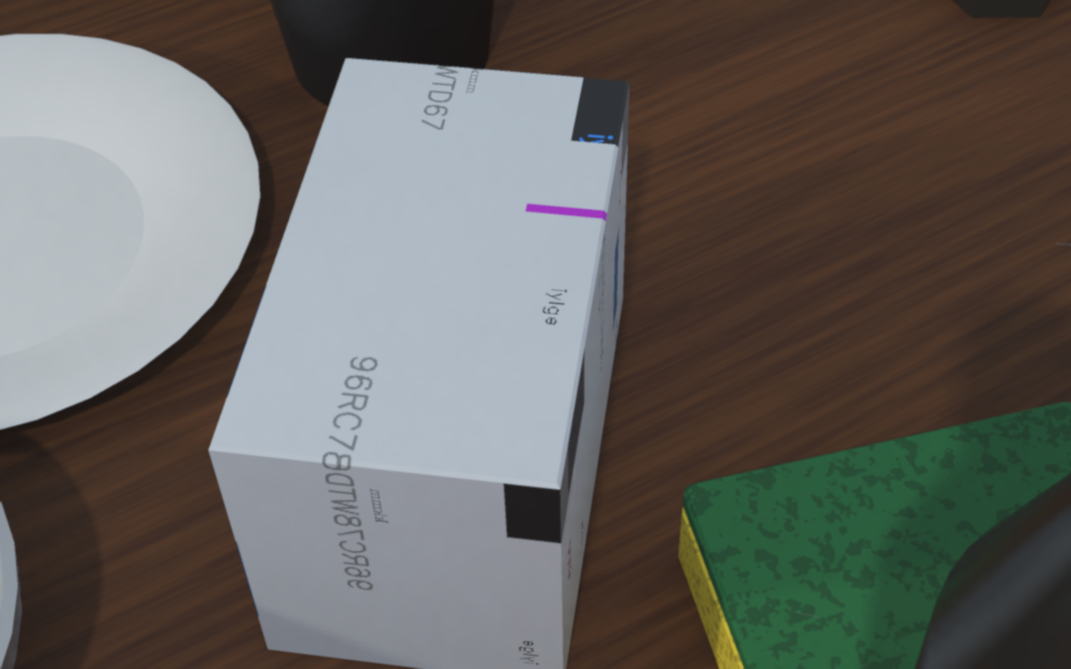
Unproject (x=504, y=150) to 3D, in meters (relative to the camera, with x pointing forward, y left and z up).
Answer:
(0.366, 0.007, 0.042)

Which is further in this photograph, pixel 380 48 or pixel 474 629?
pixel 380 48

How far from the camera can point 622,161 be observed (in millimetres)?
384

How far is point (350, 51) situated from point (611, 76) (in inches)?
3.38

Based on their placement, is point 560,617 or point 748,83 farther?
point 748,83

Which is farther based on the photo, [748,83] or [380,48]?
[748,83]

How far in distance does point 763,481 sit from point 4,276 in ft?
0.732

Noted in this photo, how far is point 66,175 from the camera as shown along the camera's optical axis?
47.4cm

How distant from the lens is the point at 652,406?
1.369ft

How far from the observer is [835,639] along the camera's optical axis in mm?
340

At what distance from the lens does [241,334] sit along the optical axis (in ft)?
1.433

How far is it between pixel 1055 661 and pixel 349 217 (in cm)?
20.4

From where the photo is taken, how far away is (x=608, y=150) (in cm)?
36.5

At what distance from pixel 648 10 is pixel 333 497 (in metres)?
0.261

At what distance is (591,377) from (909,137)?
0.177 meters

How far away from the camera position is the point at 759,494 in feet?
1.195

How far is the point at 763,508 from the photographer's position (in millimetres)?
362

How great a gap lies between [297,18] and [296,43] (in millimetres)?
14

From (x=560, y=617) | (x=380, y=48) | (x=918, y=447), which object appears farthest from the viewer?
(x=380, y=48)

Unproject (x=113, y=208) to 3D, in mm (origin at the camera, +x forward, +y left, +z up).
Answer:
(464, 123, 37)

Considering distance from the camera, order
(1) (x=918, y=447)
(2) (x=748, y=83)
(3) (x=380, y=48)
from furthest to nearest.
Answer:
(2) (x=748, y=83), (3) (x=380, y=48), (1) (x=918, y=447)

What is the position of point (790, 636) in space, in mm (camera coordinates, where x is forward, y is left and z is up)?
(340, -55, -65)

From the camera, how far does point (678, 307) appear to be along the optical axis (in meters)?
0.440
